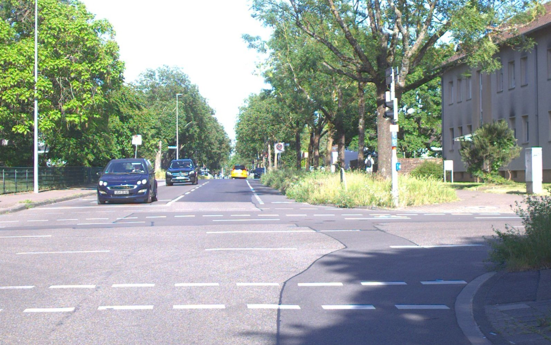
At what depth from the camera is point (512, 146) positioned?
4650cm

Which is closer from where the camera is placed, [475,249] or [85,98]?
[475,249]

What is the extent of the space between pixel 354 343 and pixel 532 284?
411cm

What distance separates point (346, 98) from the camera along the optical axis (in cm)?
6463

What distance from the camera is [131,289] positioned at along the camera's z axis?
13072 mm

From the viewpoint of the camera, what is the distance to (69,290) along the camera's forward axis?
13.1 m

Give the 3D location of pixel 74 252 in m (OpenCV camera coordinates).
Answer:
(-3.12, 1.24, 18.41)

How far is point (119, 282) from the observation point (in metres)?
13.8

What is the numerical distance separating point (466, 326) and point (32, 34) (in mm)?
54527

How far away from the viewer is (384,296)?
1254cm

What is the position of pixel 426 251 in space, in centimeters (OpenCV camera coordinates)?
(229, 119, 1798)

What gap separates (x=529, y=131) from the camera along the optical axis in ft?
190

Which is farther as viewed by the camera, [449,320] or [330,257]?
[330,257]

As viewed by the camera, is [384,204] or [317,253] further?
[384,204]

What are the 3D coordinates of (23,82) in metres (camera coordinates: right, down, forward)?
(-10.74, -3.83, 50.40)

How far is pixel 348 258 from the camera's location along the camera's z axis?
1682 cm

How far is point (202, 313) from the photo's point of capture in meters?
11.1

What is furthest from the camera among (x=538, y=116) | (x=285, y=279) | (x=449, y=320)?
(x=538, y=116)

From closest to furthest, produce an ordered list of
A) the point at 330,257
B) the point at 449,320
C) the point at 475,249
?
the point at 449,320 → the point at 330,257 → the point at 475,249

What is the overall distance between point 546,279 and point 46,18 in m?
41.2

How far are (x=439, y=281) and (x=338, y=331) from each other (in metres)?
3.84

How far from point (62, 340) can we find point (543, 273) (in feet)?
21.4

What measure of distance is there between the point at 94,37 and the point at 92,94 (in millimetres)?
3083
